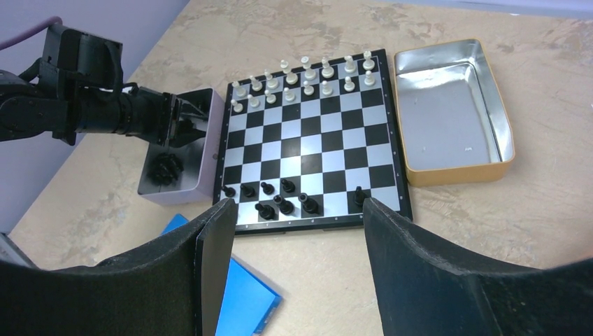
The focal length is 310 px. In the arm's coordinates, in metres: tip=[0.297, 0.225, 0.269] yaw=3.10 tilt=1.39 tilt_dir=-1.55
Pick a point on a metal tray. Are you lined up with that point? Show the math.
Metal tray: pixel (452, 112)
Going straight down, the gripper lands at: (366, 279)
Error right in the picture ≈ 0.139 m
Error up in the picture ≈ 0.214 m
Picture right, in the arm's axes = (cos(yaw), sin(yaw)) = (cos(3.10), sin(3.10)) = (-0.999, 0.042)
Picture up, in the arm's axes = (-sin(yaw), cos(yaw)) = (-0.042, -0.999)
Move = error right × picture right + error up × picture up = 0.139 × (-0.999, 0.042) + 0.214 × (-0.042, -0.999) = (-0.148, -0.208) m
Target = tip + move = (0.297, 0.225) + (-0.148, -0.208) = (0.149, 0.017) m
Length of the move = √((-0.148)² + (-0.208)²) = 0.255 m
Lined up (within 0.02 m)? 0.255 ≥ 0.02, so no
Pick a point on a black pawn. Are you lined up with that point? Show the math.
Black pawn: pixel (284, 206)
Going straight down, the gripper lands at: (366, 279)
Error right in the picture ≈ -0.098 m
Error up in the picture ≈ 0.096 m
Picture right, in the arm's axes = (cos(yaw), sin(yaw)) = (cos(3.10), sin(3.10)) = (-0.999, 0.042)
Picture up, in the arm's axes = (-sin(yaw), cos(yaw)) = (-0.042, -0.999)
Move = error right × picture right + error up × picture up = -0.098 × (-0.999, 0.042) + 0.096 × (-0.042, -0.999) = (0.094, -0.100) m
Target = tip + move = (0.297, 0.225) + (0.094, -0.100) = (0.391, 0.125) m
Length of the move = √(0.094² + (-0.100)²) = 0.137 m
Lined up (within 0.02 m)? 0.137 ≥ 0.02, so no
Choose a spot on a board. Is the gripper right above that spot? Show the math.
Board: pixel (317, 140)
Going straight down, the gripper lands at: (366, 279)
Error right in the picture ≈ -0.050 m
Error up in the picture ≈ 0.194 m
Picture right, in the arm's axes = (cos(yaw), sin(yaw)) = (cos(3.10), sin(3.10)) = (-0.999, 0.042)
Picture up, in the arm's axes = (-sin(yaw), cos(yaw)) = (-0.042, -0.999)
Move = error right × picture right + error up × picture up = -0.050 × (-0.999, 0.042) + 0.194 × (-0.042, -0.999) = (0.042, -0.196) m
Target = tip + move = (0.297, 0.225) + (0.042, -0.196) = (0.339, 0.029) m
Length of the move = √(0.042² + (-0.196)²) = 0.200 m
Lined up (within 0.02 m)? 0.200 ≥ 0.02, so no
